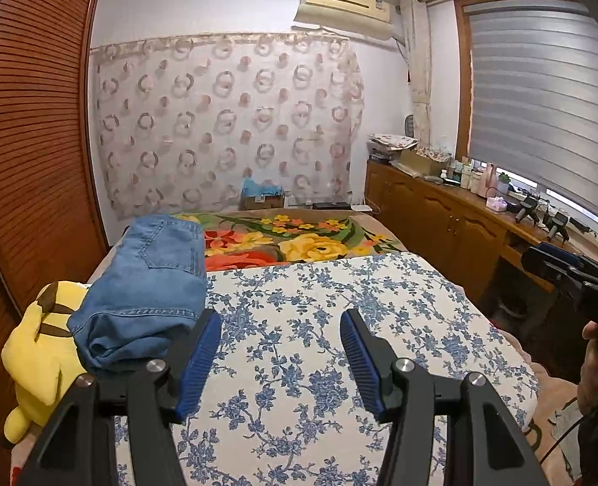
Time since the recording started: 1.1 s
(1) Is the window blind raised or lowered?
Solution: Mostly lowered
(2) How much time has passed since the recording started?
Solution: 1.1 seconds have passed since the recording started.
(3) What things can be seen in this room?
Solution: There are jeans, a yellow plush toy, floral bedding, a tissue box, wooden cabinets, bottles, a window blind, curtains and an air conditioner.
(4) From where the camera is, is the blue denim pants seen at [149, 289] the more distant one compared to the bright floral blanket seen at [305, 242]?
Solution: no
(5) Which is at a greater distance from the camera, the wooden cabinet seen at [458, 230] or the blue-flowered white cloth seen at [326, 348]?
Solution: the wooden cabinet
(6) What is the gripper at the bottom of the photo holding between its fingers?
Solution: Nothing
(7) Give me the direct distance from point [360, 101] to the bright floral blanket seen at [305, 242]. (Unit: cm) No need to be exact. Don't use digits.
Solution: one hundred fifty-two centimetres
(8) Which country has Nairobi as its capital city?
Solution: Nairobi is the capital city of Kenya.
